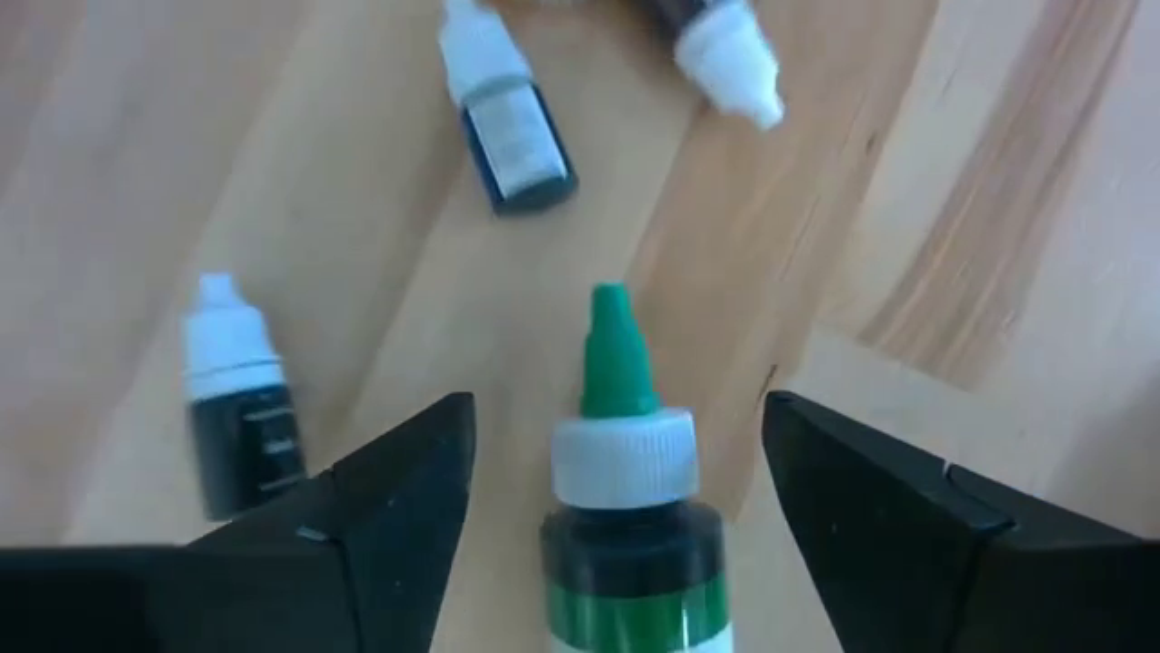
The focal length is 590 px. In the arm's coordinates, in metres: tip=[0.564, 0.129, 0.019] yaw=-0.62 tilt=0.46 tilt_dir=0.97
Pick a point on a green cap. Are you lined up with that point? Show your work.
Green cap: pixel (618, 374)
Going straight down, the gripper lands at: (635, 426)
Offset right in the image ~ -0.003 m
Offset up in the image ~ 0.009 m
Image right, in the arm's axes = (cos(yaw), sin(yaw)) = (cos(-0.62), sin(-0.62)) = (0.814, -0.581)
Image up, in the arm's axes = (-sin(yaw), cos(yaw)) = (0.581, 0.814)
Move = offset right * image right + offset up * image up = -0.003 * (0.814, -0.581) + 0.009 * (0.581, 0.814) = (0.003, 0.009) m
Goal = tip + move = (0.564, 0.129) + (0.003, 0.009) = (0.567, 0.138) m
Distance to move = sqrt(0.003**2 + 0.009**2) = 0.009 m
Lined up (within 0.02 m)? 0.009 < 0.02, so yes
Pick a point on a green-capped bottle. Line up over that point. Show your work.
Green-capped bottle: pixel (629, 537)
Going straight down, the gripper lands at: (635, 426)
Offset right in the image ~ -0.002 m
Offset up in the image ~ -0.018 m
Image right, in the arm's axes = (cos(yaw), sin(yaw)) = (cos(-0.62), sin(-0.62)) = (0.814, -0.581)
Image up, in the arm's axes = (-sin(yaw), cos(yaw)) = (0.581, 0.814)
Move = offset right * image right + offset up * image up = -0.002 * (0.814, -0.581) + (-0.018) * (0.581, 0.814) = (-0.012, -0.013) m
Goal = tip + move = (0.564, 0.129) + (-0.012, -0.013) = (0.552, 0.116) m
Distance to move = sqrt((-0.012)**2 + (-0.013)**2) = 0.018 m
Already lined up (within 0.02 m)? 0.018 < 0.02, so yes
